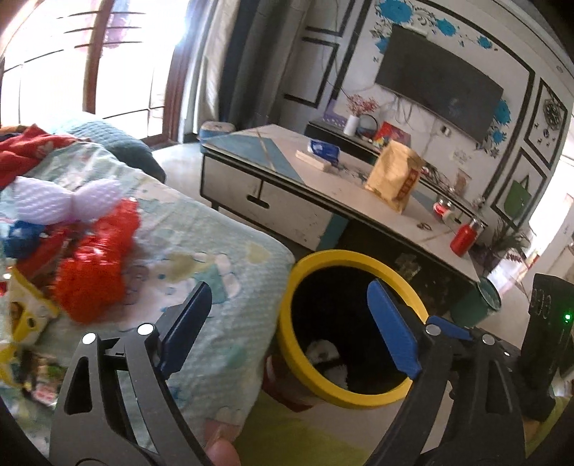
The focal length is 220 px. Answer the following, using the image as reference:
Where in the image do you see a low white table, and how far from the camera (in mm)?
(294, 193), 788 mm

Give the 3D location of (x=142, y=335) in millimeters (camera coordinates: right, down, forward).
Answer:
(-52, 39, 61)

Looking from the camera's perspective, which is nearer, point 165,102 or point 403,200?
point 403,200

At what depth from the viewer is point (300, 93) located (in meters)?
2.091

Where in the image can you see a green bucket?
(484, 304)

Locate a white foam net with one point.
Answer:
(53, 204)

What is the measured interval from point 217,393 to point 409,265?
0.788 metres

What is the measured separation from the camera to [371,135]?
197.1 cm

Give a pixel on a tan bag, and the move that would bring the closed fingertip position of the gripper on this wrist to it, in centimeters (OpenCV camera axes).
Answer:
[395,179], offset (42.0, -22.6, 64.0)

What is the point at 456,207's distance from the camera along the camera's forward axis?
1.519 metres

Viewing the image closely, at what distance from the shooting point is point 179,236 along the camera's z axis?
0.774 ft

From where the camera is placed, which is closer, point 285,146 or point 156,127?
point 285,146

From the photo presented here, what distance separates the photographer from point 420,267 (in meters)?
0.712

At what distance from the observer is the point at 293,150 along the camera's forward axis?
1.033m

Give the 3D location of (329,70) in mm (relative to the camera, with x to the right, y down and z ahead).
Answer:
(445, -1653, 1847)

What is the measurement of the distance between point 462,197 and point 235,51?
8.659 ft

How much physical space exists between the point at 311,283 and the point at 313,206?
45.7 centimetres

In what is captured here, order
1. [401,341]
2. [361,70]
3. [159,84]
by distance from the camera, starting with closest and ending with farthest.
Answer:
1. [401,341]
2. [159,84]
3. [361,70]

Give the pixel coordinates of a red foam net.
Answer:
(95,265)

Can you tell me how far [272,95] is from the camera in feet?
6.330

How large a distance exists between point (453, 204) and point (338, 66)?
5.762ft

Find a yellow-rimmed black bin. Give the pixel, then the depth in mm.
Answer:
(359, 394), 192 mm

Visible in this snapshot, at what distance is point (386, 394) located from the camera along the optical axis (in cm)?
19.4
